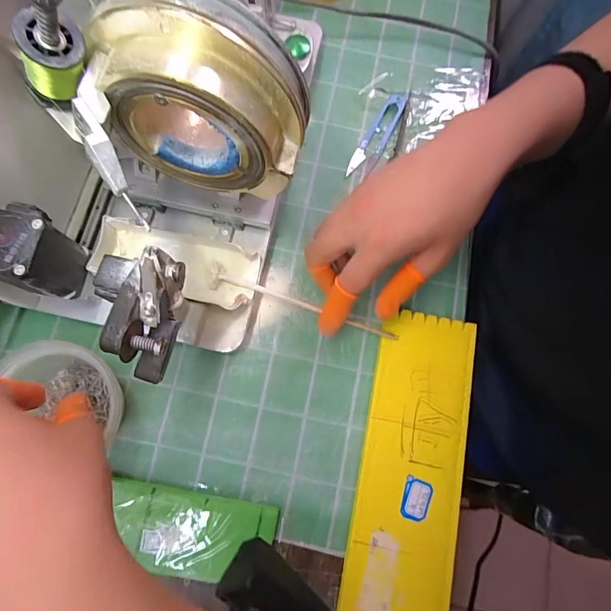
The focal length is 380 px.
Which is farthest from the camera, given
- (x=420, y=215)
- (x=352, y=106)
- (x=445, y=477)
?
(x=352, y=106)

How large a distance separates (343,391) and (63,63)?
28.1 centimetres

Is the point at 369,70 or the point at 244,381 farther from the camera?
the point at 369,70

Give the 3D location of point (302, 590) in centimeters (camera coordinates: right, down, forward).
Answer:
(-0.2, 16.3, 21.6)

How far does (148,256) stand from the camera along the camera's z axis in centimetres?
19.6

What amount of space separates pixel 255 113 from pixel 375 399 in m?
0.233

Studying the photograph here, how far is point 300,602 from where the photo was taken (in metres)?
0.210

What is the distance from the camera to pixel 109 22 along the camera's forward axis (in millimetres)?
171

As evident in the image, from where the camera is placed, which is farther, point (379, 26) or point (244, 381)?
point (379, 26)

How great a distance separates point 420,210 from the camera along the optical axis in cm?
25.2

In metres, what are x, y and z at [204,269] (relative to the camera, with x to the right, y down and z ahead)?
(-0.088, -0.031, 0.328)

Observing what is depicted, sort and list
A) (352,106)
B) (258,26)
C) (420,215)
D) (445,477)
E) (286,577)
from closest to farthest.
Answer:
1. (258,26)
2. (286,577)
3. (420,215)
4. (445,477)
5. (352,106)

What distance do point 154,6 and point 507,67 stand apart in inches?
28.16

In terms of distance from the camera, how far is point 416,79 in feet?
1.323

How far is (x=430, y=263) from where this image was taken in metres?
0.279

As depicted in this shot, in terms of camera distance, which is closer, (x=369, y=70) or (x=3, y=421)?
(x=3, y=421)

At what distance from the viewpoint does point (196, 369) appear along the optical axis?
327 millimetres

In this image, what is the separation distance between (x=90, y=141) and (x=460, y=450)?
1.081ft

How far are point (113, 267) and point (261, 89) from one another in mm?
128

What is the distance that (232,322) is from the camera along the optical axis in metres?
0.320

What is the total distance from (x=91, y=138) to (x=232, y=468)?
0.834ft

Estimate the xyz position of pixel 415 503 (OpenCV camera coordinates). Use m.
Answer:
(0.087, 0.157, 0.299)

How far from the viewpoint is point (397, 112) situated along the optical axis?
38.8 centimetres
